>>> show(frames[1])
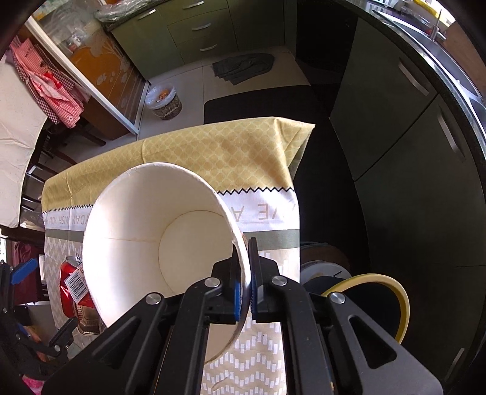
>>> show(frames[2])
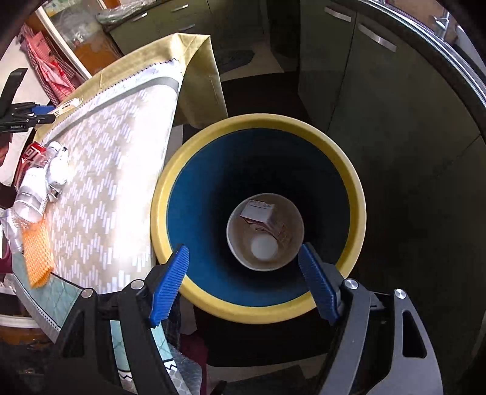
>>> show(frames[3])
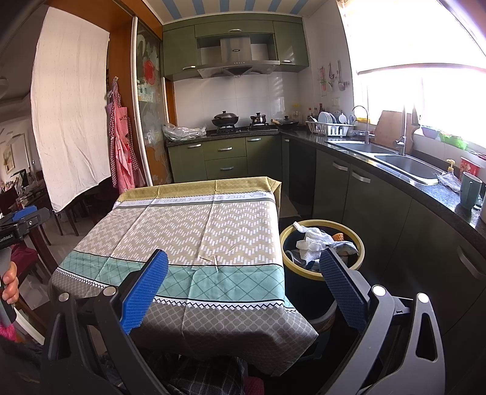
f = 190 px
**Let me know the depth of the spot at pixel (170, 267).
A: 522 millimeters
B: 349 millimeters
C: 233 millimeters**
B

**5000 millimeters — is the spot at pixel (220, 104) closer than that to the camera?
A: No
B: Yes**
B

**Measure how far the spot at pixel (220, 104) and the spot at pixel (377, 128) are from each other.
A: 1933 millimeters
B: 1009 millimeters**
A

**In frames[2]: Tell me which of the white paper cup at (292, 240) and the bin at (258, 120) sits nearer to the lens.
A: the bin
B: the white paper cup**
A

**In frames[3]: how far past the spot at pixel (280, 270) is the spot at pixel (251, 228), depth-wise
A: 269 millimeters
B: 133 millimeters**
B

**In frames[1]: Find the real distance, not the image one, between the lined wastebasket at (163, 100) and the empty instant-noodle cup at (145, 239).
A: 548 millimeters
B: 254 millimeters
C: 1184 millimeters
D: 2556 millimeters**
C

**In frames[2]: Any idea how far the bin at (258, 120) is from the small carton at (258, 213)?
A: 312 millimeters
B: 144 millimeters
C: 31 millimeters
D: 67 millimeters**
B

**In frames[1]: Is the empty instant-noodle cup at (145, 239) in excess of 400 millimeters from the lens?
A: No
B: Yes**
A

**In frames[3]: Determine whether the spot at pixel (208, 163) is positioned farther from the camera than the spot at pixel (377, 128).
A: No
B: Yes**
B

